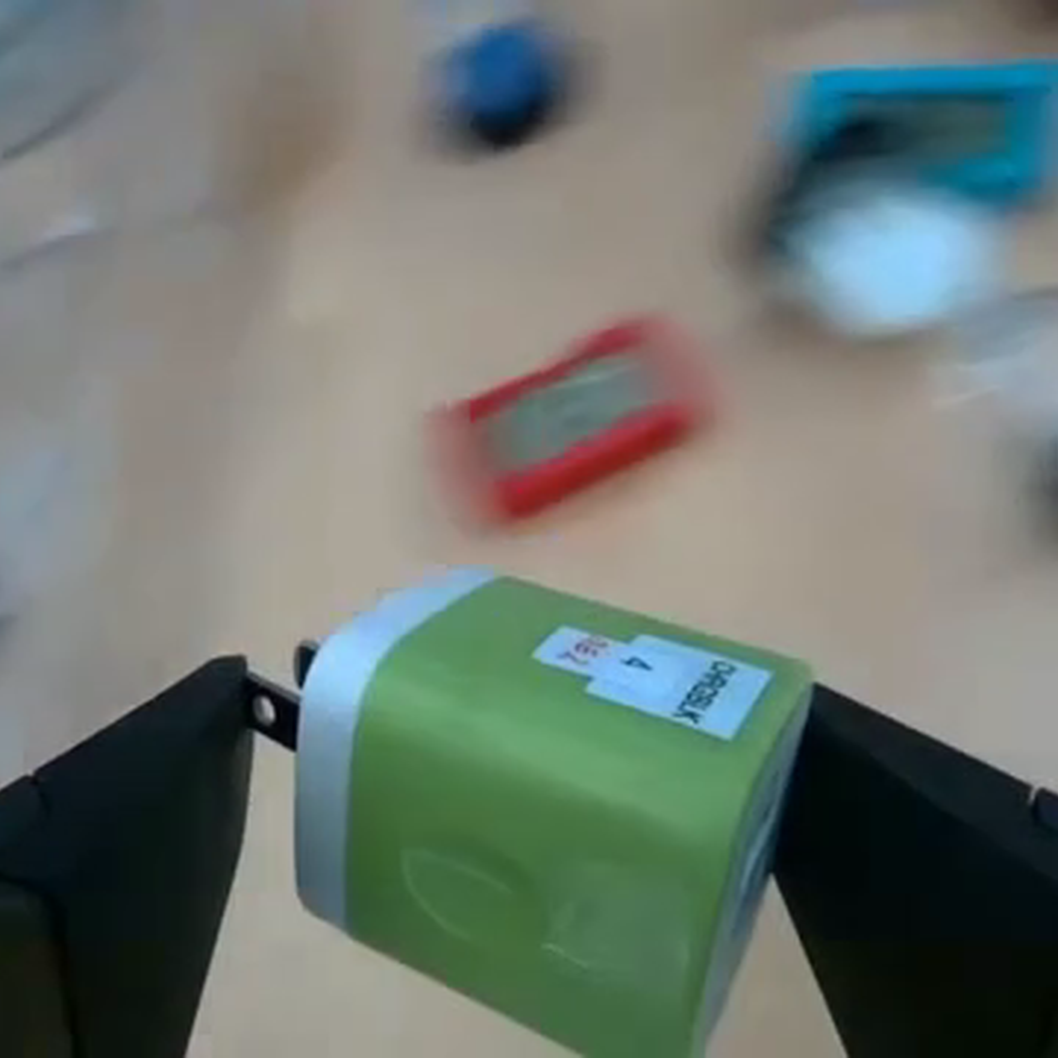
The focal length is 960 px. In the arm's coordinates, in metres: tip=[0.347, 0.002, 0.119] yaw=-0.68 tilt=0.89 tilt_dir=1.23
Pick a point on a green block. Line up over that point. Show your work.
Green block: at (545, 809)
Where the gripper would land: (496, 705)
Gap right in the picture ≈ 0.012 m
Gap up in the picture ≈ -0.017 m
Picture right, in the arm's axes = (cos(yaw), sin(yaw)) = (cos(-0.68), sin(-0.68)) = (0.778, -0.629)
Picture up, in the arm's axes = (-sin(yaw), cos(yaw)) = (0.629, 0.778)
Move = gap right × picture right + gap up × picture up = 0.012 × (0.778, -0.629) + (-0.017) × (0.629, 0.778) = (-0.001, -0.021) m
Target = tip + move = (0.347, 0.002) + (-0.001, -0.021) = (0.346, -0.019) m
Distance to move = √((-0.001)² + (-0.021)²) = 0.021 m
Lined up to begin with (within 0.02 m)? 0.021 ≥ 0.02, so no
